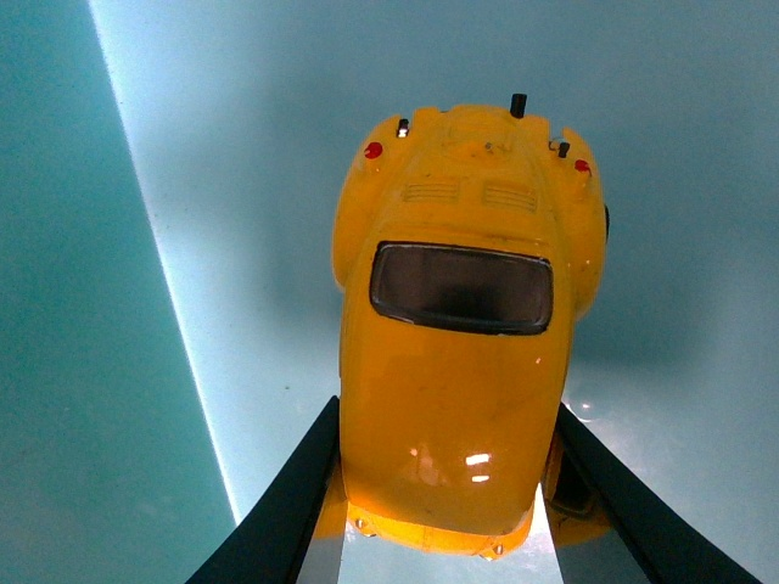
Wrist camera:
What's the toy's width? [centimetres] approximately 3.6 cm
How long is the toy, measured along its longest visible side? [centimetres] approximately 8.0 cm
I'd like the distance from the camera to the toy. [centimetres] approximately 7.2 cm
